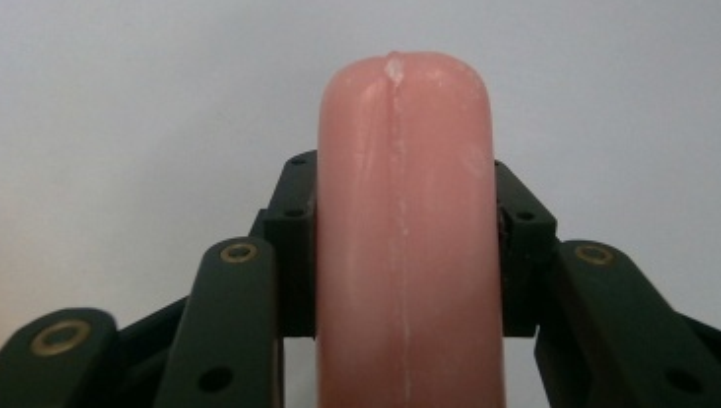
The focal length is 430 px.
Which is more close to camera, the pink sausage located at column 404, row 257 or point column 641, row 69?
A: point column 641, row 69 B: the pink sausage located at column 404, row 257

B

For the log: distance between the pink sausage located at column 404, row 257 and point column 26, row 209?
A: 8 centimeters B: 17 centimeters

B

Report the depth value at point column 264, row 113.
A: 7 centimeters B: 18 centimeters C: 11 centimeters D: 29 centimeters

B

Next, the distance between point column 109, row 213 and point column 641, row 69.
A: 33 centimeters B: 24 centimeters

B

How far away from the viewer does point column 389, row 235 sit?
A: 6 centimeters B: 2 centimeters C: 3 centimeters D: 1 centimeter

A

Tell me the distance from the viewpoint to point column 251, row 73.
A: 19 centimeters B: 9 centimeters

A

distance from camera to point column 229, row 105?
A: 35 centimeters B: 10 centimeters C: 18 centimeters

C

